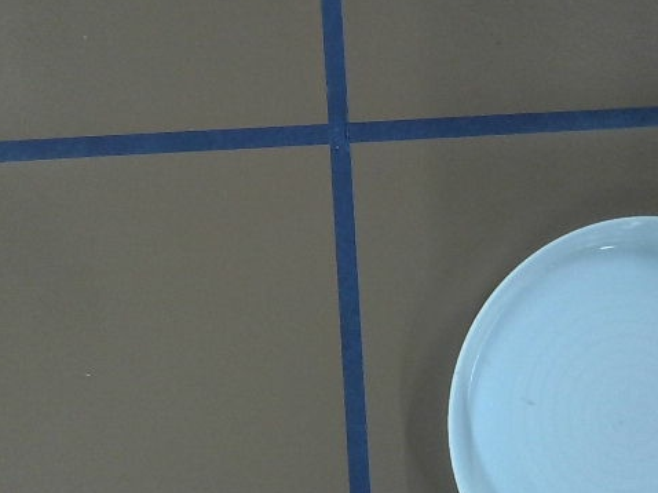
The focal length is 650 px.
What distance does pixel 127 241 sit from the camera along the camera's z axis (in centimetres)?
31.3

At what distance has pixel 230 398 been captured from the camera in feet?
1.020

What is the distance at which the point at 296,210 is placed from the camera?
319 mm

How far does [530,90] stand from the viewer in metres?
0.330

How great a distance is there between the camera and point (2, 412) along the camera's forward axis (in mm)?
304

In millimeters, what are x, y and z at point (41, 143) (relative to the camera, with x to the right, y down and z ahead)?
(-140, -50, 313)

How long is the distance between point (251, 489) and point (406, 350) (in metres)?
0.101

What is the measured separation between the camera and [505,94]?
12.95 inches

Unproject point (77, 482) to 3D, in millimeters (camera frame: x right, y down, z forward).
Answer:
(-121, 114, 304)

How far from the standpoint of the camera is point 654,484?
0.314m

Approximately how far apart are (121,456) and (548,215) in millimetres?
240

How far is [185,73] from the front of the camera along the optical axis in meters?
0.320

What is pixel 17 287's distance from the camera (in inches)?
12.14

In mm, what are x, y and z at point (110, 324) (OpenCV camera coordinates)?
(-106, 38, 310)

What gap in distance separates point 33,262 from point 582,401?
0.274 metres

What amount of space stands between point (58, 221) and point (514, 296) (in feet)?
0.731

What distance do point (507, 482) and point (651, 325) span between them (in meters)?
0.103

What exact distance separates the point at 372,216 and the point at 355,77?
7.0 centimetres
